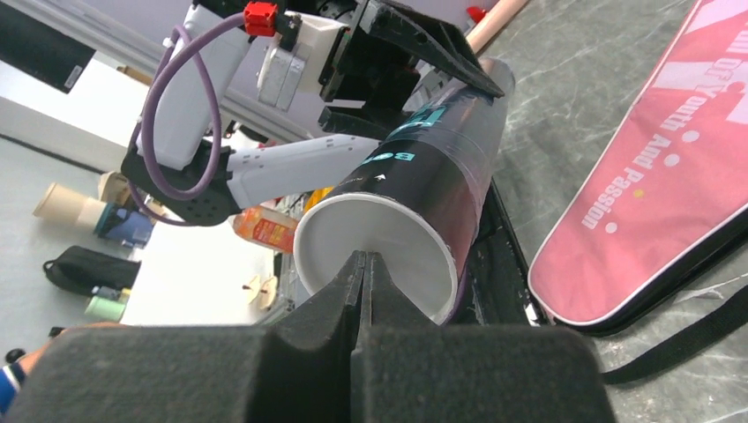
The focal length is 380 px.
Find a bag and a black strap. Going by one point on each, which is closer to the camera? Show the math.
Bag: pixel (84, 269), depth ~ 220.8 cm
Black strap: pixel (725, 319), depth ~ 28.0 cm
Compare the depths: 28.0 < 220.8
Closer to the camera: black strap
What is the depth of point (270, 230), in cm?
86.3
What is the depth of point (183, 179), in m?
0.425
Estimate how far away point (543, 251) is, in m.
0.398
